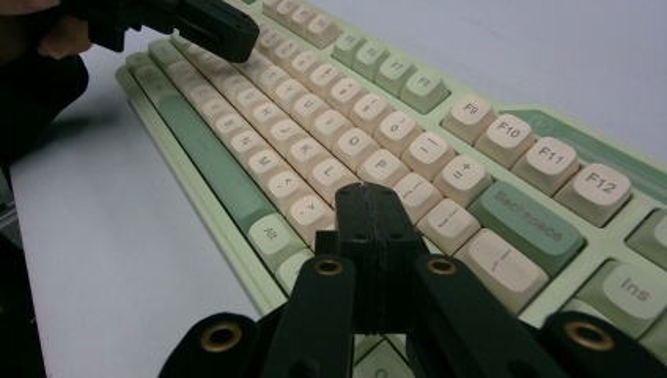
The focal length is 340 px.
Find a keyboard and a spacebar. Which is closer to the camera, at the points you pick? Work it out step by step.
Keyboard: at (534, 200), depth: about 12.4 cm
Spacebar: at (239, 194), depth: about 15.7 cm
Compare the depths: 12.4 < 15.7
Answer: keyboard
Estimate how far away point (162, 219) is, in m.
0.19
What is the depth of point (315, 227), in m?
0.14
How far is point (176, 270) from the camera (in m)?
0.17
